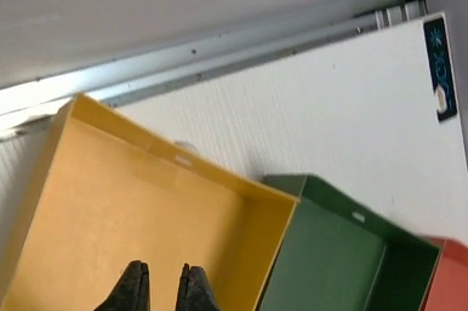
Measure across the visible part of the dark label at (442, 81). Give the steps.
Physical size ≈ 10.7 cm
Opposite edges: (433, 19), (448, 117)
Apparent size = √((448 − 433)² + (117 − 19)²) = 99 px
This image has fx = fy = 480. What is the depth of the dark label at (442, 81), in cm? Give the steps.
Depth = focal length × physical size ÷ apparent size = 480 × 10.7 ÷ 99 = 51.9 cm
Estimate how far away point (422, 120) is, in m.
0.511
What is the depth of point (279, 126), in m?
0.426
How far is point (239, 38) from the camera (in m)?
0.411
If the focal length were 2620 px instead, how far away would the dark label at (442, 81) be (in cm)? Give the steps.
Depth = focal length × physical size ÷ apparent size = 2620 × 10.7 ÷ 99 = 283.2 cm
